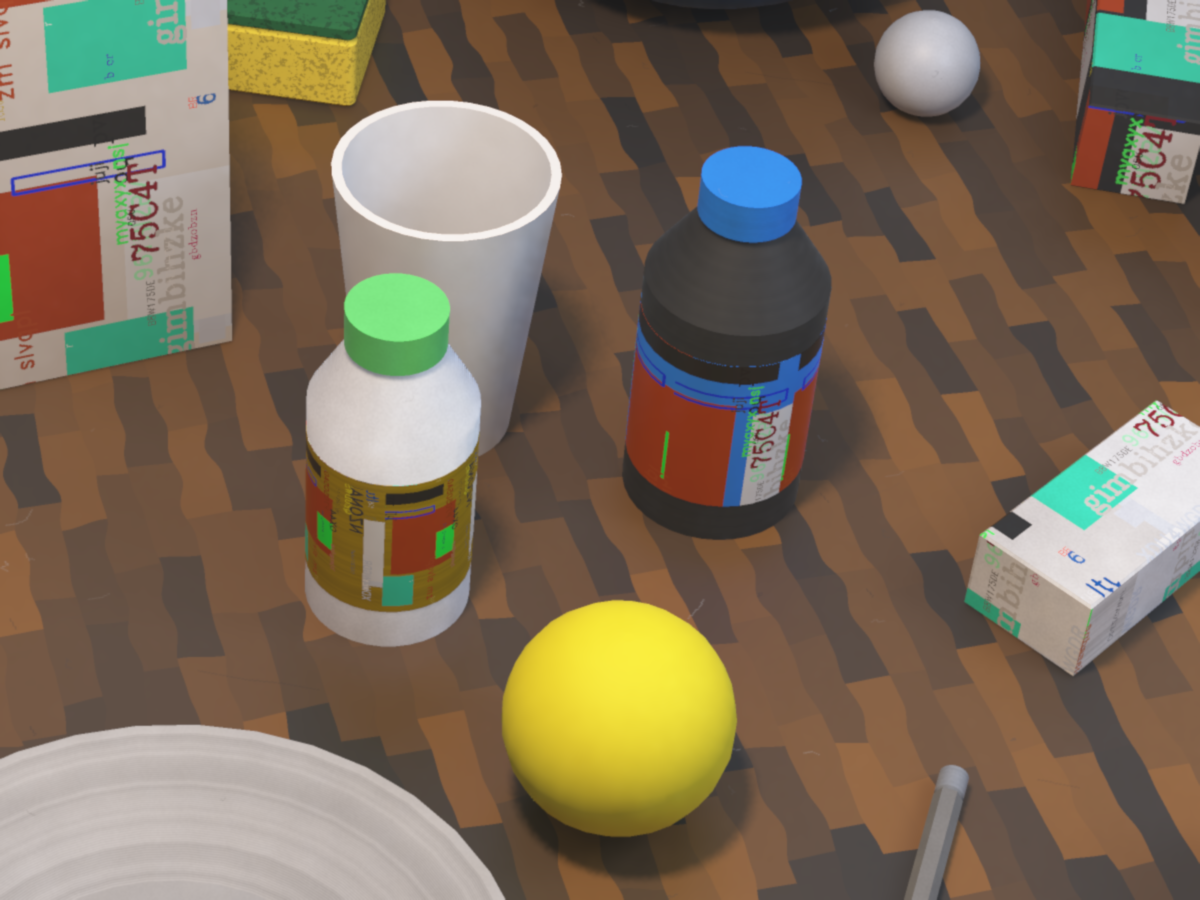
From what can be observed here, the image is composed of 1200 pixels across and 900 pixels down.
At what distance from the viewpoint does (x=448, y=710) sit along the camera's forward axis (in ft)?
2.846

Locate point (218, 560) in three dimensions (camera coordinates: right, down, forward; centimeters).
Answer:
(-11.9, 3.4, 90.6)

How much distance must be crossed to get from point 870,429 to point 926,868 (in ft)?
0.637

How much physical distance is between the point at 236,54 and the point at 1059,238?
0.309m

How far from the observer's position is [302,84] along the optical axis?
107.8cm

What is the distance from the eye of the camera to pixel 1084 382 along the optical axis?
3.281ft

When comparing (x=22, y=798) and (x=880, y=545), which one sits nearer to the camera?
(x=22, y=798)

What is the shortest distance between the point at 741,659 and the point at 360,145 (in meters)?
0.199

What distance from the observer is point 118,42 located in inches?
34.77

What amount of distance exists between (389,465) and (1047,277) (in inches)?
12.20

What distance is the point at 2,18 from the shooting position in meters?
0.861

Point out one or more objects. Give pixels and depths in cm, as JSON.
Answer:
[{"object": "bottle", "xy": [391, 469], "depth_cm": 83.5}, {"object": "cup", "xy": [454, 194], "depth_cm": 93.8}]

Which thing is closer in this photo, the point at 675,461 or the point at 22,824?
the point at 22,824

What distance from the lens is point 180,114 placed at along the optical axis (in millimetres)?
910

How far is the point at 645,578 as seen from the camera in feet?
3.000

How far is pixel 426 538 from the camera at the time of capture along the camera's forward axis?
2.813 ft

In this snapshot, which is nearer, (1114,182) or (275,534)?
(275,534)

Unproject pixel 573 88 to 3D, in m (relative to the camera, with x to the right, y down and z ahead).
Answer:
(-0.010, -0.137, 1.104)
